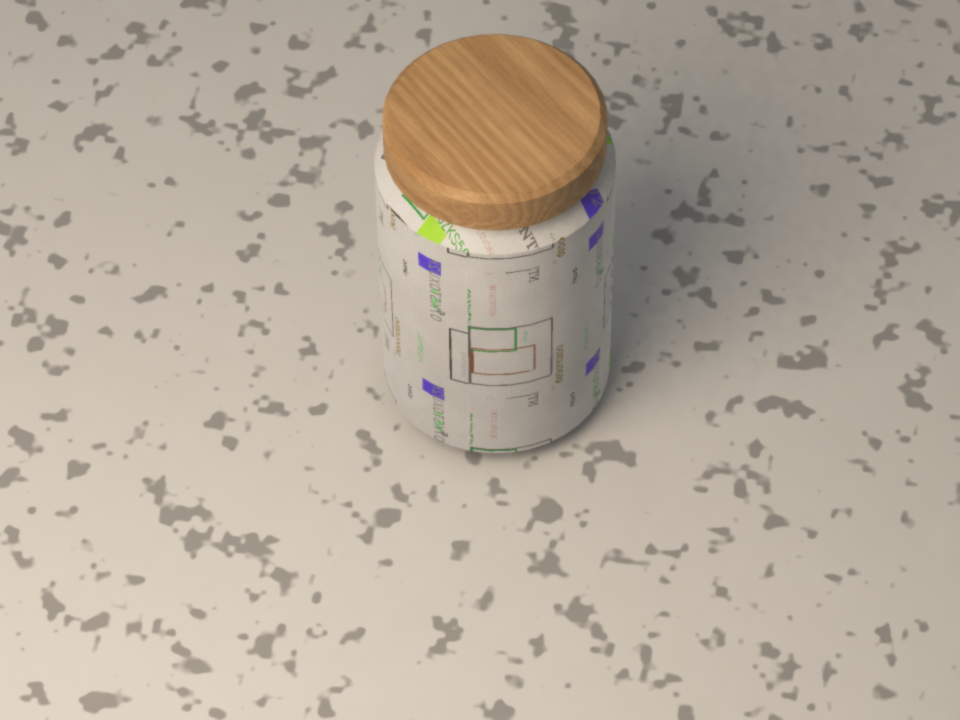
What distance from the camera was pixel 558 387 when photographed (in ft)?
3.452

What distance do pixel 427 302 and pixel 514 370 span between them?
0.034 m

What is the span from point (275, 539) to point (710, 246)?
0.548 feet

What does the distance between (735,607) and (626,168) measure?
16.4 centimetres

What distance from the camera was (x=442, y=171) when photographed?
988 mm

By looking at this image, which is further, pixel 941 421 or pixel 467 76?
pixel 941 421

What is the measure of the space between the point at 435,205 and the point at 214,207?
15.8cm

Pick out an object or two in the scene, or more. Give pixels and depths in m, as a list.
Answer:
- jar [495, 242]: 0.996 m

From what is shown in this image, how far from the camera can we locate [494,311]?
1016mm

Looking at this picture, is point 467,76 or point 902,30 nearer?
point 467,76

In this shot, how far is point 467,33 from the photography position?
1.176 meters

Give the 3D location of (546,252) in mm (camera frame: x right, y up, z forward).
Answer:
(18, 29, 1000)

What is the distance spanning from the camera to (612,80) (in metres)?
1.163

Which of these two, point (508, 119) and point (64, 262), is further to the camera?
point (64, 262)

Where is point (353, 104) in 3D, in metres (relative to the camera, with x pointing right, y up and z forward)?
(-0.040, 0.080, 1.158)

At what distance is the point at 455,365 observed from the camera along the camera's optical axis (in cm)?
103.9

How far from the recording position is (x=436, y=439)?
107.9 cm

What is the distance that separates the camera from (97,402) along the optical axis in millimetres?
1088
